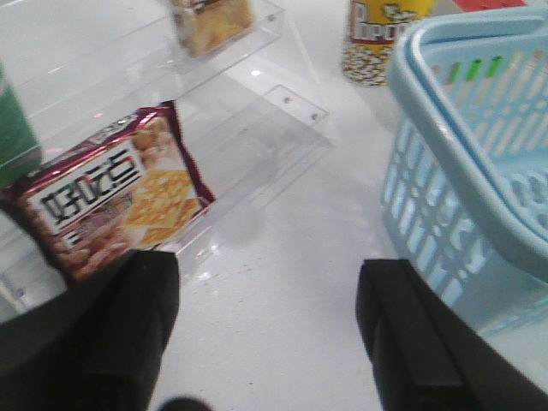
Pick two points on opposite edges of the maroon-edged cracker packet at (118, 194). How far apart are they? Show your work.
Actual size ≈ 13.7 cm
Edge pixels: (35, 239), (190, 156)
Size in the image = sqrt((190 - 35)^2 + (239 - 156)^2) = 176 px
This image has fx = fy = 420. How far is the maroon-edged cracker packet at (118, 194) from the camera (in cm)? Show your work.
Depth = focal length * actual size / size in the image = 420 * 13.7 / 176 = 32.7 cm
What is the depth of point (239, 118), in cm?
52.5
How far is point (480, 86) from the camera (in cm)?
37.4
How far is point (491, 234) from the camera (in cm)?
21.8
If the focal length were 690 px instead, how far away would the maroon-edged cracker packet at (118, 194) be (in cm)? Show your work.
Depth = focal length * actual size / size in the image = 690 * 13.7 / 176 = 53.7 cm
